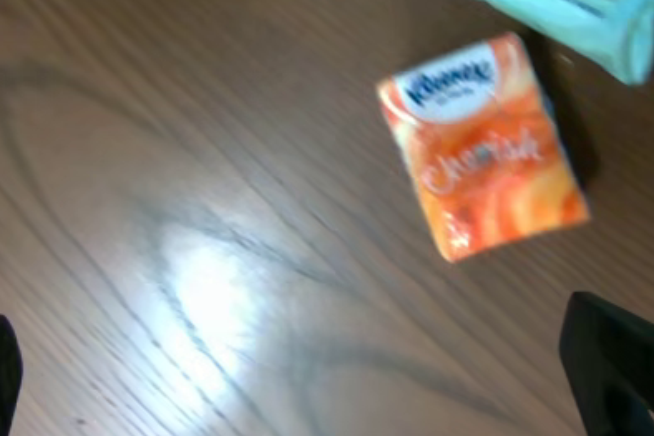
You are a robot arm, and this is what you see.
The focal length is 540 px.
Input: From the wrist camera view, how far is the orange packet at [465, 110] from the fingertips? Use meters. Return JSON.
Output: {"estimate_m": 0.129}
